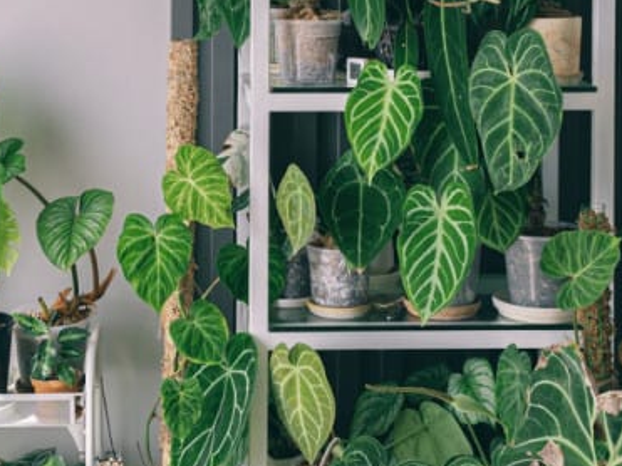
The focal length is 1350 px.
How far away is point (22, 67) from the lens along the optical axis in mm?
2915

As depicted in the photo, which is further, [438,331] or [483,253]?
[483,253]

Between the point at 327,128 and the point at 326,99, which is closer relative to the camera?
the point at 326,99

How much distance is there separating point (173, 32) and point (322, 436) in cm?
96

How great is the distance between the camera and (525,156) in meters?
2.40

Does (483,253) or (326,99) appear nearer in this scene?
(326,99)

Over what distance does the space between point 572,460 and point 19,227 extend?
141 centimetres

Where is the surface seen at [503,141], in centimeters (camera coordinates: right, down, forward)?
(33, -16, 237)

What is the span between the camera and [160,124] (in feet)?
9.73

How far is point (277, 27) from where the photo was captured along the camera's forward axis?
102 inches

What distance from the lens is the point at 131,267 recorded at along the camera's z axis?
8.48 feet

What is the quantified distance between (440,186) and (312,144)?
46 centimetres

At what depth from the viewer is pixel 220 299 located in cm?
300

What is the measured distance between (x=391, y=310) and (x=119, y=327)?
0.66 metres

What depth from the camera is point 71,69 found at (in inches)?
115

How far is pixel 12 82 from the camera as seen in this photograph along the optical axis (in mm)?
2914

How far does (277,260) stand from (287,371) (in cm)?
23

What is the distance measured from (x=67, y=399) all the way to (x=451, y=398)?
768 millimetres

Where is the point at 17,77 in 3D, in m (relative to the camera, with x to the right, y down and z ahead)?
(-0.64, -0.34, 2.91)

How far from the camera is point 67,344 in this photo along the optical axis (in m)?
2.69

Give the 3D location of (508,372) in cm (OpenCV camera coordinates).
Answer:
(35, 25, 242)
